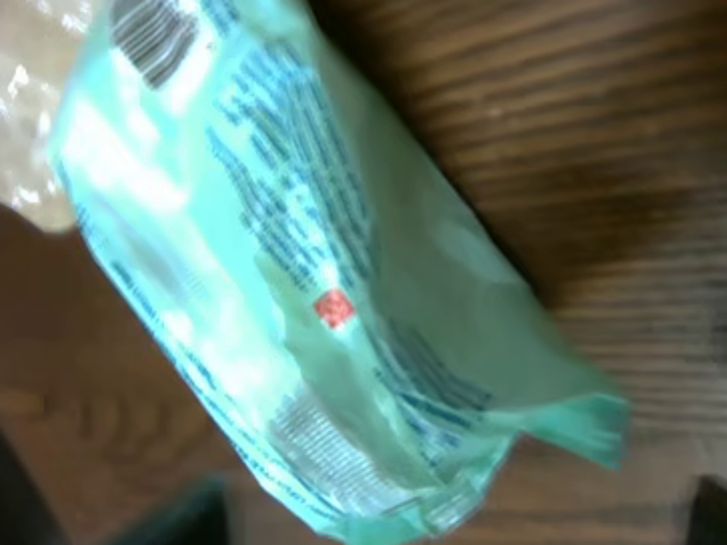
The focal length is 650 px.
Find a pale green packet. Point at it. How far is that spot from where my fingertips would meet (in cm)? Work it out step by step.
Where the fingertips would meet: pixel (453, 510), depth ~ 9.5 cm
Pale green packet: pixel (337, 307), depth ~ 9.9 cm
Ahead = object depth - fingertip depth = 9.9 - 9.5 = 0.4 cm
Right of the fingertips ~ -1.8 cm
Down from the fingertips ~ -2.9 cm
Total distance = sqrt(ahead**2 + right**2 + down**2) = sqrt(0.4**2 + (-1.8)**2 + (-2.9)**2) = 3.4 cm
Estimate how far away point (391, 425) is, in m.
0.101
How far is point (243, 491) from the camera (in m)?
0.229
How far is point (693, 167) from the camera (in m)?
0.101
